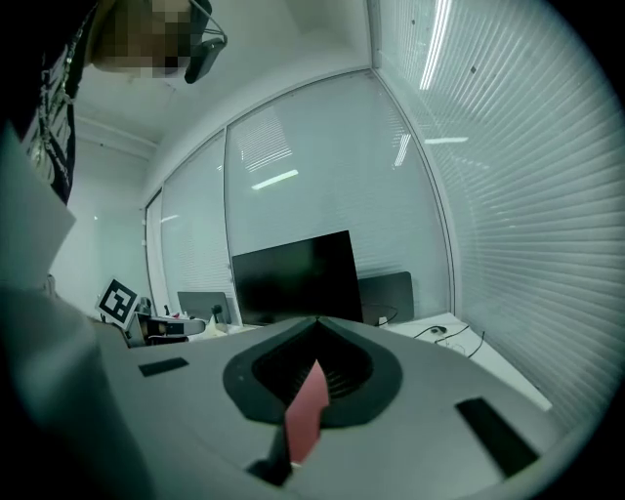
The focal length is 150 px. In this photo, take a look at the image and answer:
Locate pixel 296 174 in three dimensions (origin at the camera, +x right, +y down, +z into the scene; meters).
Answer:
(-0.107, -0.407, 0.782)

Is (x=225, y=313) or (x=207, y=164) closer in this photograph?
(x=225, y=313)

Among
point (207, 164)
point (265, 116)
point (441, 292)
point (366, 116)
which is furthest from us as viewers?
point (207, 164)

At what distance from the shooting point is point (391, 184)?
2.105 ft

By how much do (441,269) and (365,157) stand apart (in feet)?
2.193

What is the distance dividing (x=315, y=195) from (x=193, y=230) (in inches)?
43.87

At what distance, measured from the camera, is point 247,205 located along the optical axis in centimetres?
88.3

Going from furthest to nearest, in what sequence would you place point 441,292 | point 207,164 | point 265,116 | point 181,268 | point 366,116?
point 181,268 → point 207,164 → point 265,116 → point 366,116 → point 441,292

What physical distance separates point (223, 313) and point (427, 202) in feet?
4.647

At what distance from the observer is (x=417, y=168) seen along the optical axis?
23.58 inches

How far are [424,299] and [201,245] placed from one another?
1535 millimetres

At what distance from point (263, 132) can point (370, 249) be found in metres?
1.055

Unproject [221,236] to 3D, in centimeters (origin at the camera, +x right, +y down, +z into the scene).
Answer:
(-67.2, -6.8, 94.8)

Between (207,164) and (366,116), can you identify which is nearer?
(366,116)

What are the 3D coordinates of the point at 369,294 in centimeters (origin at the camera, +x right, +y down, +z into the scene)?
(24.6, 21.8, 62.9)

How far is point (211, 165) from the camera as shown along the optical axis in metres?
1.012

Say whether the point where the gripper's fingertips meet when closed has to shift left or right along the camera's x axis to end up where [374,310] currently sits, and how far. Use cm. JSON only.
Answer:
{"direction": "right", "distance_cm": 27.9}

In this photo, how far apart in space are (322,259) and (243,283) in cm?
43.5

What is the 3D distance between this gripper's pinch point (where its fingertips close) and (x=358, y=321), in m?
0.478

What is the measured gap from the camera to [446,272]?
22.17 inches

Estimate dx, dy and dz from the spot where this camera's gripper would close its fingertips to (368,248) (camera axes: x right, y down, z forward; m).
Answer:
(0.260, -0.042, 0.572)

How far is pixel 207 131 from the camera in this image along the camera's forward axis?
1070 mm

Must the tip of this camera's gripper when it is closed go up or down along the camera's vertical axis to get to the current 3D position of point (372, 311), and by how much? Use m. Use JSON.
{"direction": "down", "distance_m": 0.246}

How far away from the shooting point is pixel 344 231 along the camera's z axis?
52.9 centimetres

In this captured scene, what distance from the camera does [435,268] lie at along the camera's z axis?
582 millimetres

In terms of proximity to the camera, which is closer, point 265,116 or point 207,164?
point 265,116

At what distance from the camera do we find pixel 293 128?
2.598 ft
